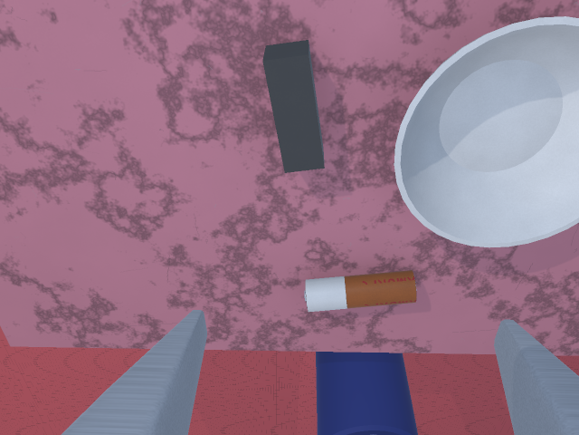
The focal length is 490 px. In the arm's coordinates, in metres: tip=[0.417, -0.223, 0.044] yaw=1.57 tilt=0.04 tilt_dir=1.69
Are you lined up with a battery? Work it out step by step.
Battery: pixel (360, 291)
Going straight down, the gripper lands at: (331, 122)
Offset right in the image ≈ 0.021 m
Offset up in the image ≈ -0.107 m
Image right, in the arm's axes = (cos(yaw), sin(yaw)) = (cos(1.57), sin(1.57)) = (0.001, 1.000)
Image up, in the arm's axes = (-sin(yaw), cos(yaw)) = (-1.000, 0.001)
Move = offset right * image right + offset up * image up = 0.021 * (0.001, 1.000) + (-0.107) * (-1.000, 0.001) = (0.107, 0.021) m
New position = tip + move = (0.417, -0.223) + (0.107, 0.021) = (0.524, -0.202) m
Length of the move = sqrt(0.107^2 + 0.021^2) = 0.109 m
Lined up (within 0.02 m)? 0.109 >= 0.02, so no
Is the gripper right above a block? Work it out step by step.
Block: pixel (294, 105)
Going straight down, the gripper lands at: (331, 122)
Offset right in the image ≈ -0.019 m
Offset up in the image ≈ 0.019 m
Image right, in the arm's axes = (cos(yaw), sin(yaw)) = (cos(1.57), sin(1.57)) = (0.001, 1.000)
Image up, in the arm's axes = (-sin(yaw), cos(yaw)) = (-1.000, 0.001)
Move = offset right * image right + offset up * image up = -0.019 * (0.001, 1.000) + 0.019 * (-1.000, 0.001) = (-0.019, -0.019) m
New position = tip + move = (0.417, -0.223) + (-0.019, -0.019) = (0.398, -0.242) m
Length of the move = sqrt((-0.019)^2 + (-0.019)^2) = 0.027 m
Lined up (within 0.02 m)? 0.027 >= 0.02, so no
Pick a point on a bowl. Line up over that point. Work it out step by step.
Bowl: pixel (526, 131)
Going straight down, the gripper lands at: (331, 122)
Offset right in the image ≈ 0.104 m
Offset up in the image ≈ -0.003 m
Image right, in the arm's axes = (cos(yaw), sin(yaw)) = (cos(1.57), sin(1.57)) = (0.001, 1.000)
Image up, in the arm's axes = (-sin(yaw), cos(yaw)) = (-1.000, 0.001)
Move = offset right * image right + offset up * image up = 0.104 * (0.001, 1.000) + (-0.003) * (-1.000, 0.001) = (0.003, 0.104) m
New position = tip + move = (0.417, -0.223) + (0.003, 0.104) = (0.420, -0.119) m
Length of the move = sqrt(0.003^2 + 0.104^2) = 0.104 m
Lined up before moving (within 0.02 m)? 0.104 >= 0.02, so no
